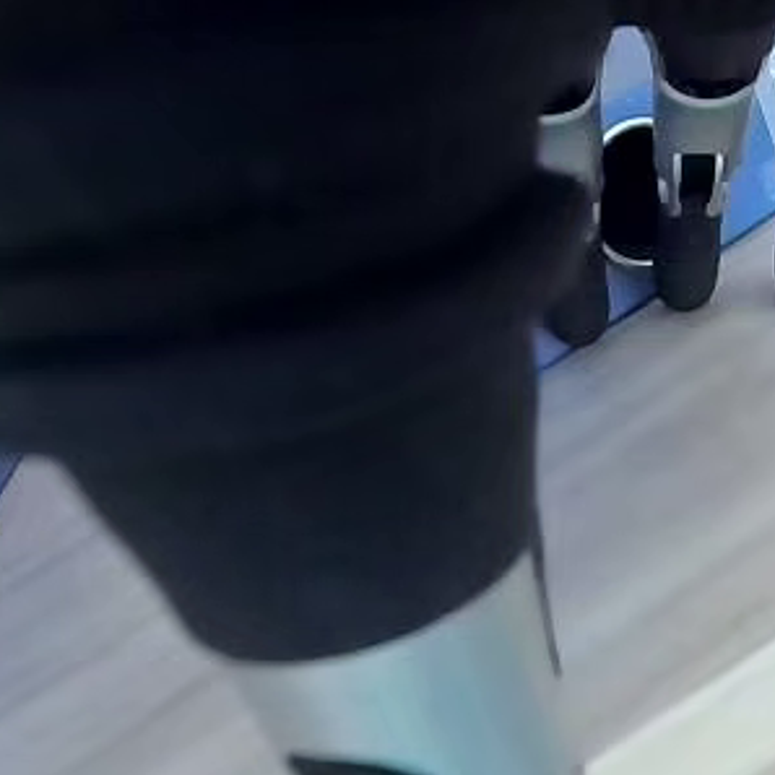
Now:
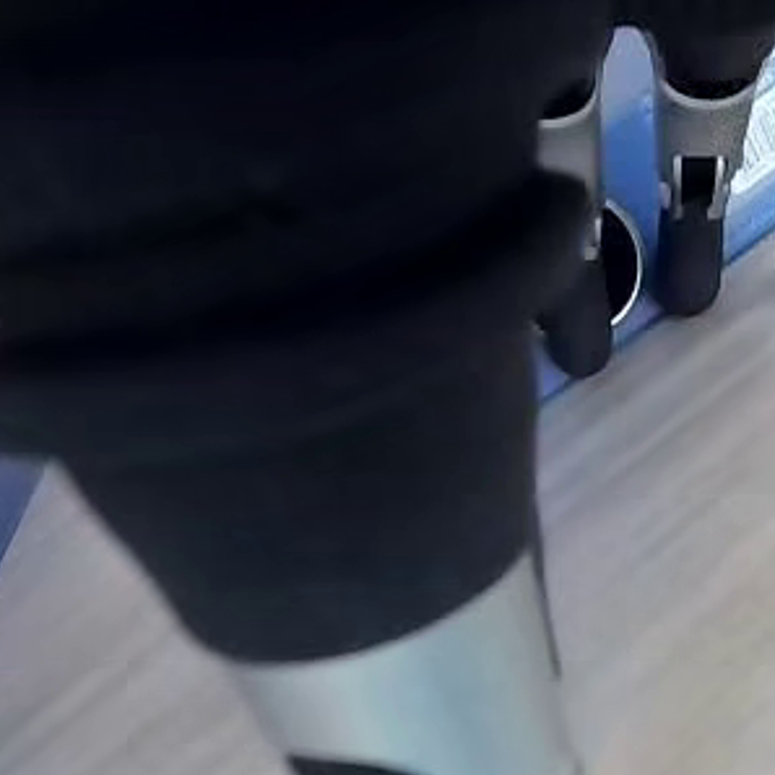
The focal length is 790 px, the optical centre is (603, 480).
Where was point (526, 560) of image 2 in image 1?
on the gripper
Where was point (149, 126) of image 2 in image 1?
on the gripper
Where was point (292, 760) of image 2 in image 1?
on the gripper
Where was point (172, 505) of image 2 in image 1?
on the gripper
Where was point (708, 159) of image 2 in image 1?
on the gripper
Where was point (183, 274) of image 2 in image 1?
on the gripper
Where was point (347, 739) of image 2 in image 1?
on the gripper
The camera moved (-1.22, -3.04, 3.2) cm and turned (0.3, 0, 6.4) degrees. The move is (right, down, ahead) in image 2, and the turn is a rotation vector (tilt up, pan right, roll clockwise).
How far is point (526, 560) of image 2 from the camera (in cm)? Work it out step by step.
Same point in image 1: it moves with the camera, so can't triangulate
Depth by eye ≈ 6.4 cm
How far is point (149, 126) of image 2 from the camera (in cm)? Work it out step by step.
Same point in image 1: it moves with the camera, so can't triangulate
Depth by eye ≈ 4.0 cm
